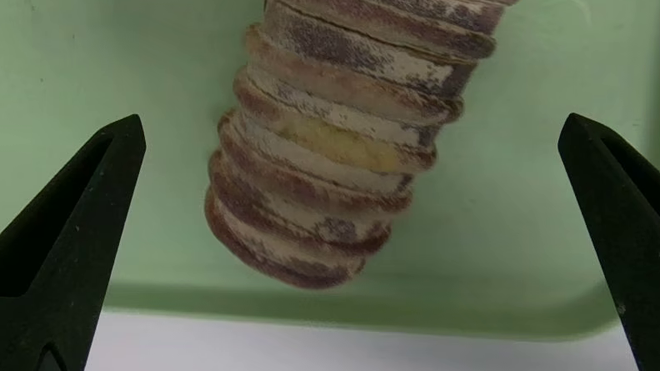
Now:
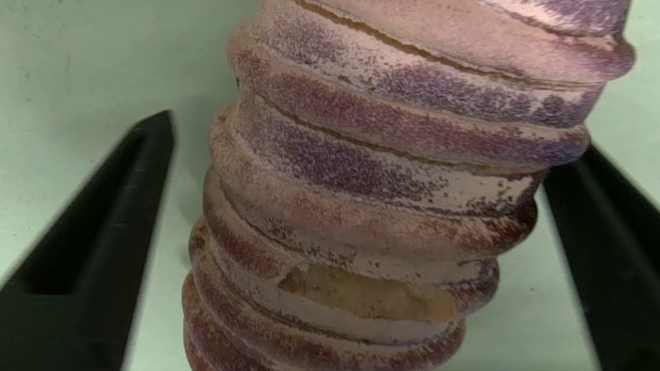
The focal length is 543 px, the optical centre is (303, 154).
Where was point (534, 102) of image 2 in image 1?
[449, 7]
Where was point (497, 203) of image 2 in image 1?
[428, 82]
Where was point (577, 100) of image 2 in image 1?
[478, 11]
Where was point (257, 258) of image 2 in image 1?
[266, 109]
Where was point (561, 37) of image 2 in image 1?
out of view
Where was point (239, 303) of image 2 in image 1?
[250, 151]
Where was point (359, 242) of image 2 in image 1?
[334, 95]
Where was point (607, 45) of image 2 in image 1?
out of view
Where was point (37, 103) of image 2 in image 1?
[121, 28]
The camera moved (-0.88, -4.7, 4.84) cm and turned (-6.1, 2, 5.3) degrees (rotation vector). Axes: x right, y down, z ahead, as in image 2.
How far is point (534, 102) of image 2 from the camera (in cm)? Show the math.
Same point in image 1: (449, 7)
Lens distortion: small
Corrected for the turn = (449, 7) rotated by (6.1, -2, -5.3) degrees = (417, -68)
Parallax in y = -68 - 102 = -170 px
Pixels from centre = -68 - 154 = -222 px
Depth = (focal length * move down - pixels from centre * move ahead) / parallax = (543 * (-4.7) - (-222) * 4.84) / (-170) = (-2552.1 - (-1074.48)) / (-170) = -1477.62 / (-170) = 8.7 cm
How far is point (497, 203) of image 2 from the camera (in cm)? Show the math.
Same point in image 1: (428, 82)
Lens distortion: small
Corrected for the turn = (428, 82) rotated by (6.1, -2, -5.3) degrees = (401, 12)
Parallax in y = 12 - 203 = -191 px
Pixels from centre = 12 - 154 = -142 px
Depth = (focal length * move down - pixels from centre * move ahead) / parallax = (543 * (-4.7) - (-142) * 4.84) / (-191) = (-2552.1 - (-687.28)) / (-191) = -1864.82 / (-191) = 9.8 cm
